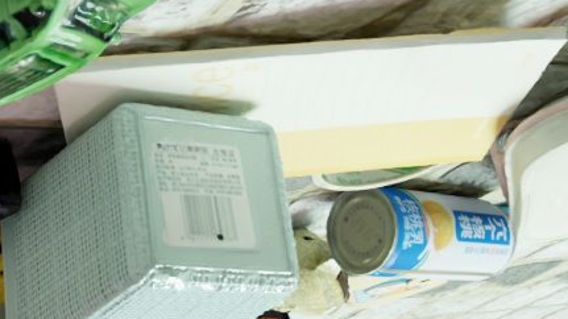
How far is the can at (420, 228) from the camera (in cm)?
74.6
